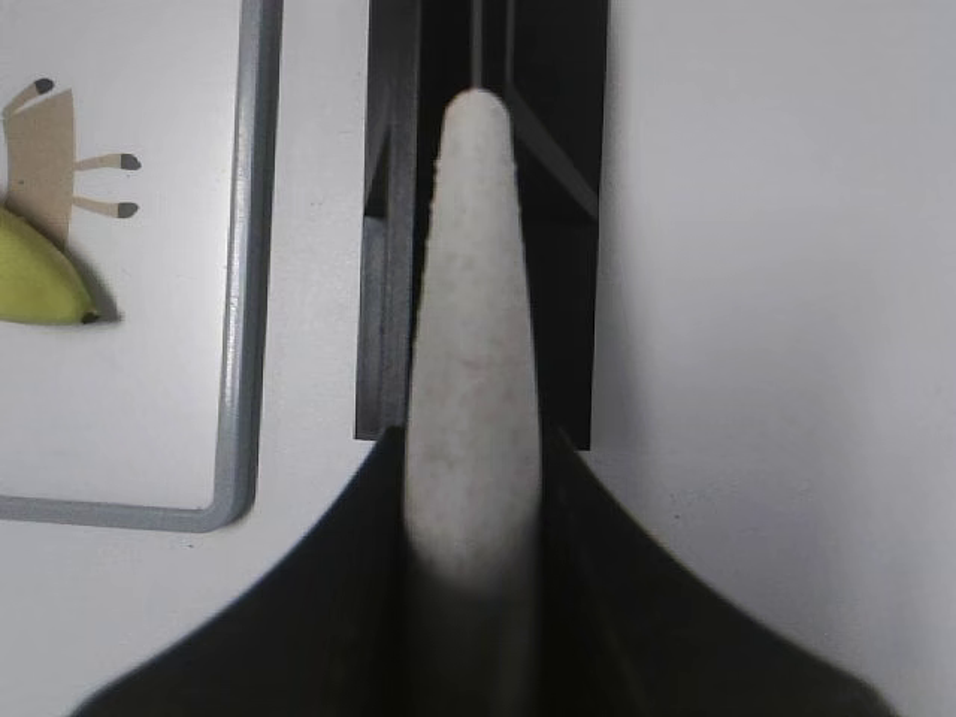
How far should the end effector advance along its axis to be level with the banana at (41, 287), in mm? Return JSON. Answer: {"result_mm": 114}
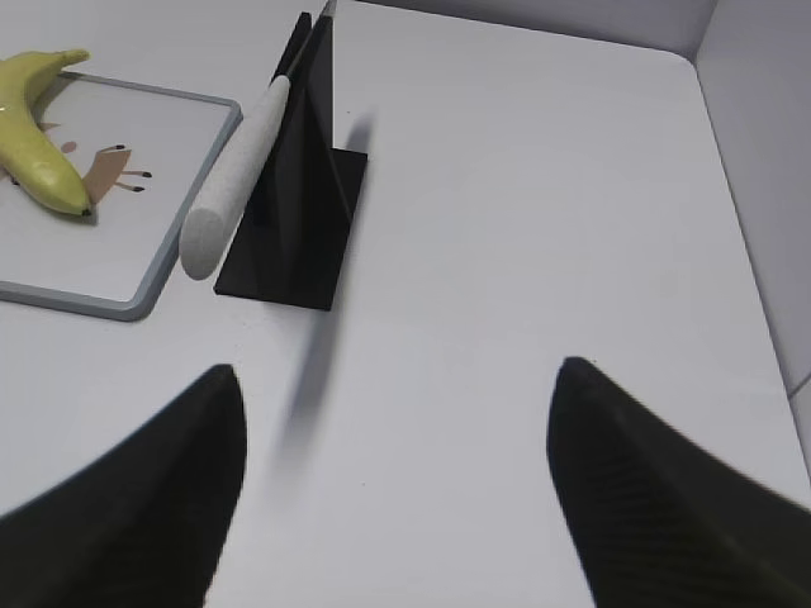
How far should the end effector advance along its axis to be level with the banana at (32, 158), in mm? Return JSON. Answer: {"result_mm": 324}
